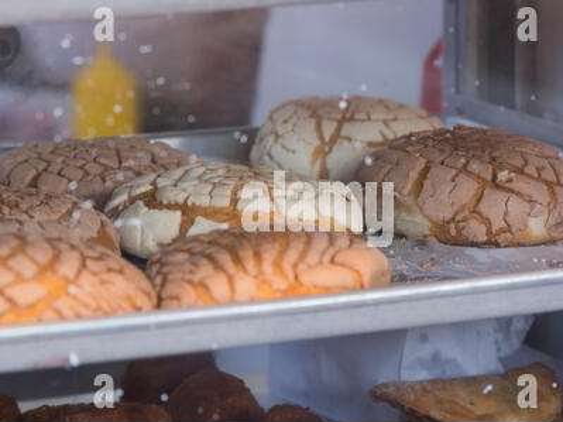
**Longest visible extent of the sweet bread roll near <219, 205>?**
It's 11.8 cm long.

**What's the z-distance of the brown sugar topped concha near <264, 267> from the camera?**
It's roughly 59.3 cm from the lens.

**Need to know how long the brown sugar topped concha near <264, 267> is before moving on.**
10.2 cm.

